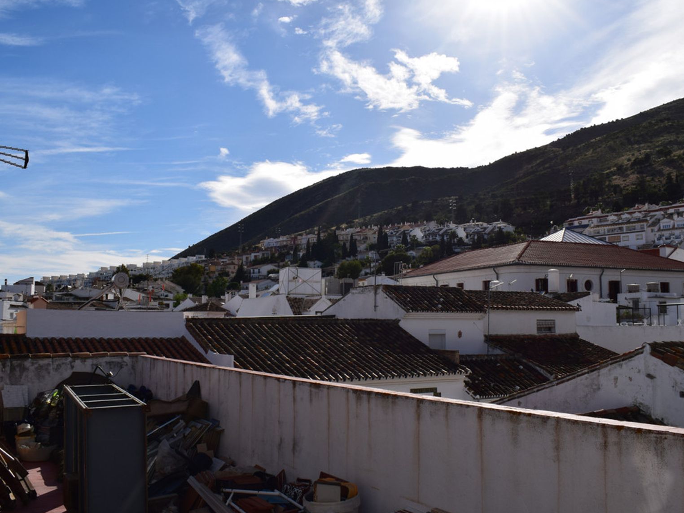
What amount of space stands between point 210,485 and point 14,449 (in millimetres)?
4541

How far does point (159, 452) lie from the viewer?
22.7 feet

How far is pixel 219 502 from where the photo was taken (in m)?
5.76

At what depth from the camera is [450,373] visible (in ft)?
59.2

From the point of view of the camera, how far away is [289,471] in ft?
20.7

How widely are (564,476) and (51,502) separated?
5564mm

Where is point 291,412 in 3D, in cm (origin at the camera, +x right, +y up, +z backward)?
(-54, -164, -637)

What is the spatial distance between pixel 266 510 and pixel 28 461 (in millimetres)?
5046

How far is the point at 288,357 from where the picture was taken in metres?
16.3

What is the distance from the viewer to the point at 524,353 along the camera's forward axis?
76.7 feet

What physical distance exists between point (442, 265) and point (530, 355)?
1019 inches

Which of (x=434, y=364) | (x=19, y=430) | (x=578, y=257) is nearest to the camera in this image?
(x=19, y=430)

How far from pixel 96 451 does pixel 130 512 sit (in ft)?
2.27

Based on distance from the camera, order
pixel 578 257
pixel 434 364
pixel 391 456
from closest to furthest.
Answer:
pixel 391 456 → pixel 434 364 → pixel 578 257

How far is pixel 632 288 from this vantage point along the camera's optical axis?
1705 inches

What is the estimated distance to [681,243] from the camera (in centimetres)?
7512

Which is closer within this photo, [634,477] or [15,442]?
[634,477]

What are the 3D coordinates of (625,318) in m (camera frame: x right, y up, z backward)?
(16.84, -3.69, -36.72)

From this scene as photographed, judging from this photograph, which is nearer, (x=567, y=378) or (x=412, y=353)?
(x=567, y=378)

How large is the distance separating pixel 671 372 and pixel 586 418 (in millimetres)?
7416

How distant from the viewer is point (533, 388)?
13084 millimetres

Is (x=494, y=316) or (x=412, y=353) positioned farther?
(x=494, y=316)

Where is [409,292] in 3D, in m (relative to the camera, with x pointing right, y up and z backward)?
(2.55, -1.35, -22.95)
